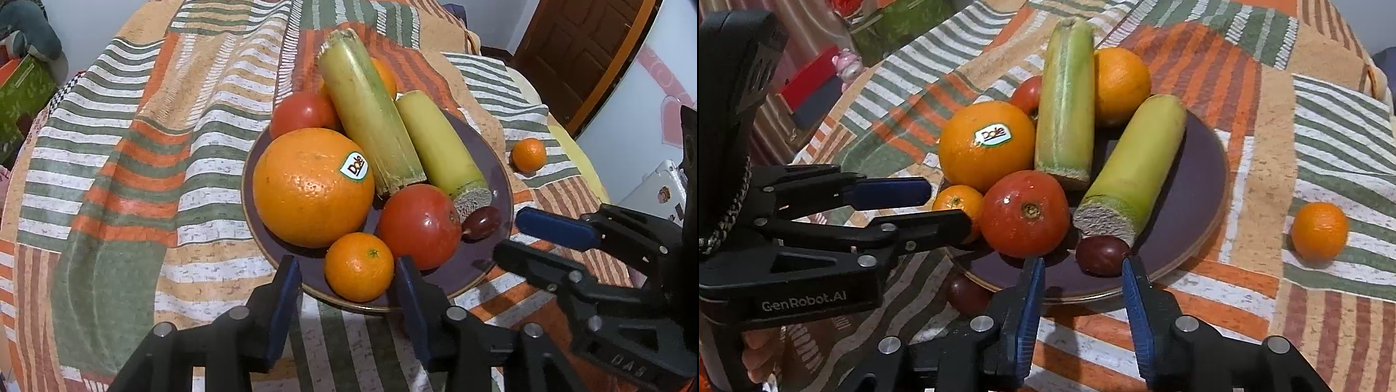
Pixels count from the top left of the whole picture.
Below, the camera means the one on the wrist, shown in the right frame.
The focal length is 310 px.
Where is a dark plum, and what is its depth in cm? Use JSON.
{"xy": [1102, 255], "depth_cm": 13.9}
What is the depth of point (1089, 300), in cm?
12.8
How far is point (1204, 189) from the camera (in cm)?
16.4
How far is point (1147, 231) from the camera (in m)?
0.162
